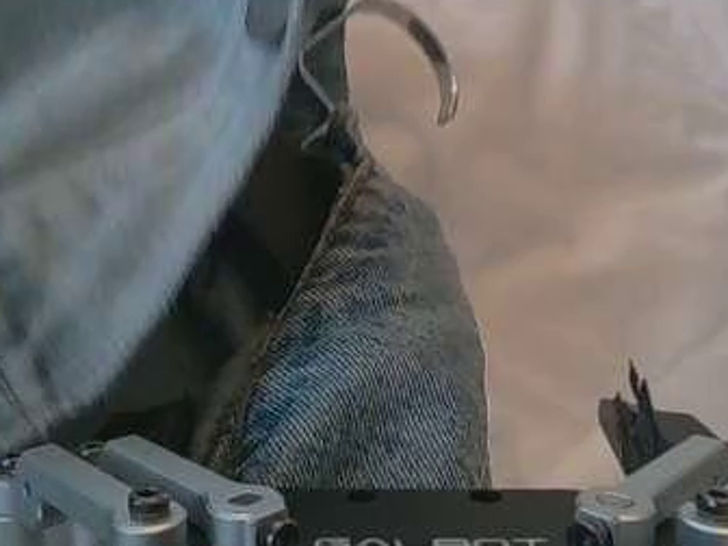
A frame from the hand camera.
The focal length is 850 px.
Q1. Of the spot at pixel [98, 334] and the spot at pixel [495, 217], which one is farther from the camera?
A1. the spot at pixel [495, 217]

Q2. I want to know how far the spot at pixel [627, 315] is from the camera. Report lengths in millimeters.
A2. about 342 mm

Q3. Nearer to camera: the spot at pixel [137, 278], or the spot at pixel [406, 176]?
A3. the spot at pixel [137, 278]

